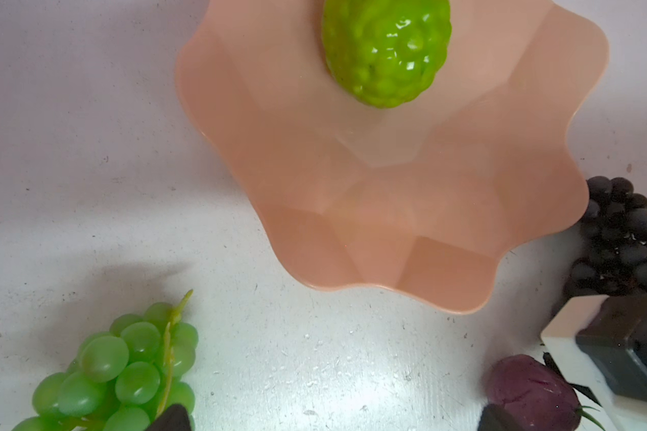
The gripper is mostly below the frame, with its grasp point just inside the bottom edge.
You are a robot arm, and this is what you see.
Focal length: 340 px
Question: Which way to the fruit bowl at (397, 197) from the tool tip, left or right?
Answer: right

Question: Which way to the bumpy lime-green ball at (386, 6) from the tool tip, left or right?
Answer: right

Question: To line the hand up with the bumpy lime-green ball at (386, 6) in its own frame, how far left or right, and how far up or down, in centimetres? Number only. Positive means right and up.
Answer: [3.0, 10.5]

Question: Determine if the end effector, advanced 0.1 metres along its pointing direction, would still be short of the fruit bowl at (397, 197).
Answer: Yes.

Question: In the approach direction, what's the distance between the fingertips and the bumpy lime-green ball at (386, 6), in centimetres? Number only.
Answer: 13.6

